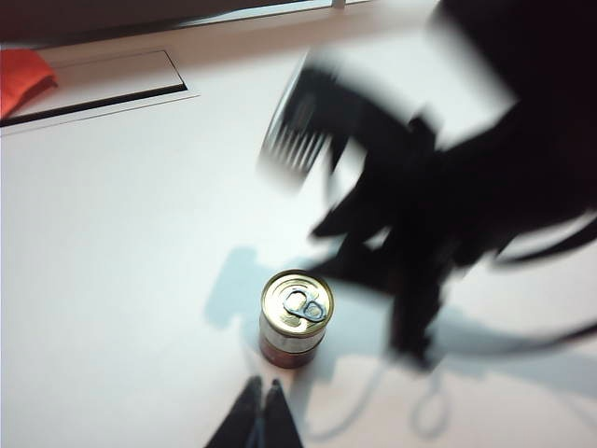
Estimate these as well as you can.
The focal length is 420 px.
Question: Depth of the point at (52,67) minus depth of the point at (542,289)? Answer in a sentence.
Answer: The distance from the camera to the point at (52,67) exceeds that to the point at (542,289) by 10.7 centimetres.

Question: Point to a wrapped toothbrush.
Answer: I don't see any wrapped toothbrush in this image.

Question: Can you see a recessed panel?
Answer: yes

